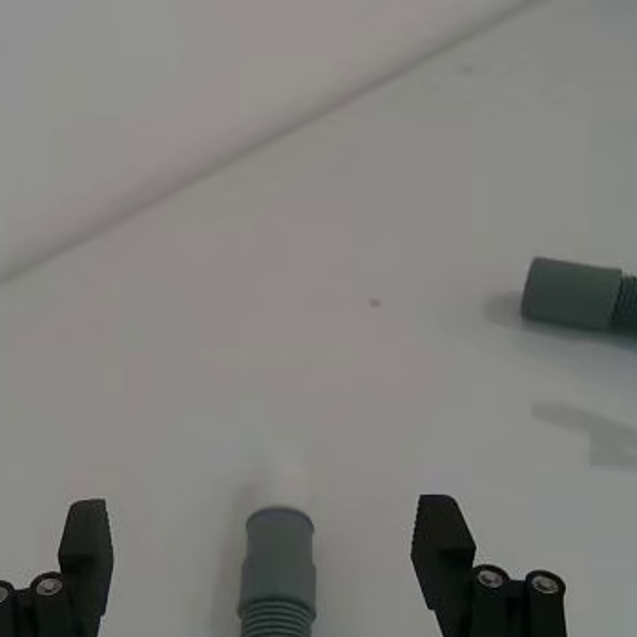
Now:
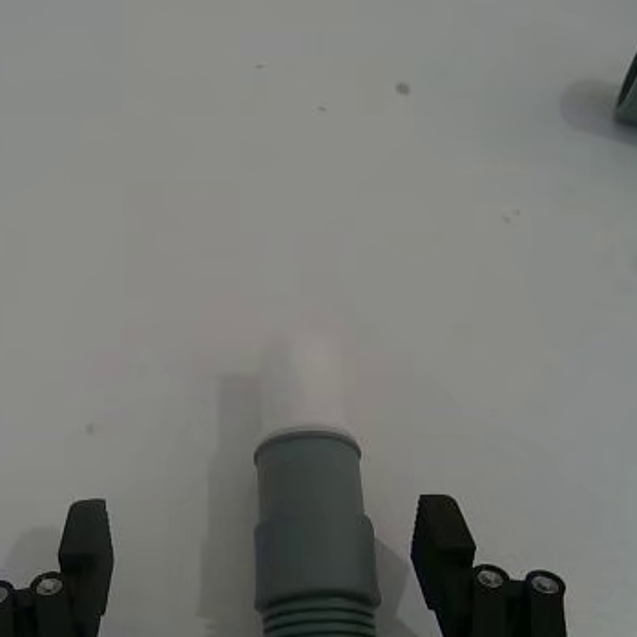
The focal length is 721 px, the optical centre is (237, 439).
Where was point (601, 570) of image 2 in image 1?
hidden
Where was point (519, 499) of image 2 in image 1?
hidden
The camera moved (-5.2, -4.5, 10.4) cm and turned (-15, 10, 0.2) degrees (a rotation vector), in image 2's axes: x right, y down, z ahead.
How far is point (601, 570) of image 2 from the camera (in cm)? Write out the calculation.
In image 1: hidden, so can't triangulate
Depth by eye ≈ 17.3 cm
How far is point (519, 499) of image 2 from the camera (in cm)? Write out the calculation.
In image 1: hidden, so can't triangulate
Depth by eye ≈ 18.0 cm
